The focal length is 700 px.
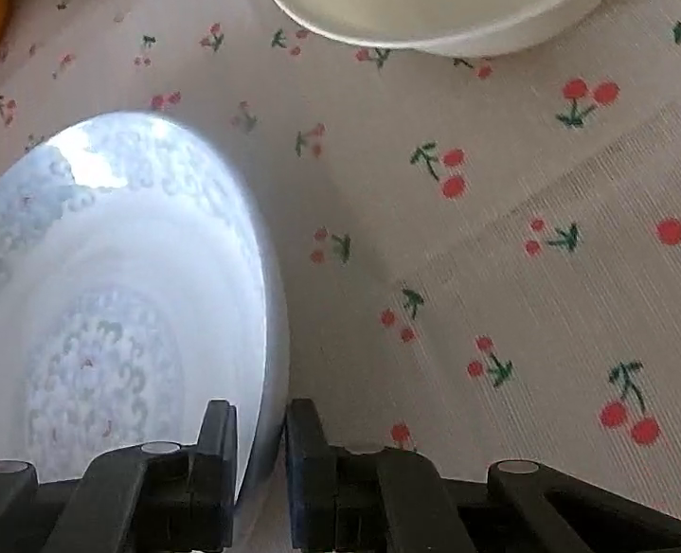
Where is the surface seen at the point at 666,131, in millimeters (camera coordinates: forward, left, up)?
(158, -81, 34)

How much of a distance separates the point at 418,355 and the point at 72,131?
120 mm

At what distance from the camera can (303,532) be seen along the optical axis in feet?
0.308

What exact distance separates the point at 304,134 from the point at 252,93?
30 millimetres

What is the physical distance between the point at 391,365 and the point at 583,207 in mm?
61

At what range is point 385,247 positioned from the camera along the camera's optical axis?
0.615ft

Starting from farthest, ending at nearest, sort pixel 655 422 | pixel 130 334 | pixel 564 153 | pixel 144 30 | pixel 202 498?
pixel 144 30 > pixel 130 334 > pixel 564 153 > pixel 655 422 > pixel 202 498

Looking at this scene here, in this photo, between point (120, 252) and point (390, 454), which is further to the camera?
point (120, 252)

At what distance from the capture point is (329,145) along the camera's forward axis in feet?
0.675

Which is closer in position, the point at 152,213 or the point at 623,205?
the point at 623,205

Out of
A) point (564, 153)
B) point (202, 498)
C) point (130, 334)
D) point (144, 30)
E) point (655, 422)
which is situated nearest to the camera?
point (202, 498)

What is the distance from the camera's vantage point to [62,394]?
20.0 centimetres

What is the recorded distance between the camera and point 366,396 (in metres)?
0.178

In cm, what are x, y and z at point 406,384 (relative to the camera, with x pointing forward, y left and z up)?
(17.3, -1.7, -2.7)

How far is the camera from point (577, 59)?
175mm

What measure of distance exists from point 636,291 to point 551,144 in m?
0.044

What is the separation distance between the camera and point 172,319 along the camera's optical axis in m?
0.184

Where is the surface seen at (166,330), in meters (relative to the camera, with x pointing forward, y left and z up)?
(0.184, 0.046, -0.015)

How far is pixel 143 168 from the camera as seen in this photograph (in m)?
0.192

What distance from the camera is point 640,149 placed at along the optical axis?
0.527ft

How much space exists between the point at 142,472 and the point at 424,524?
0.125ft

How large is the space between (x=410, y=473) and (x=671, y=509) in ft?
0.256
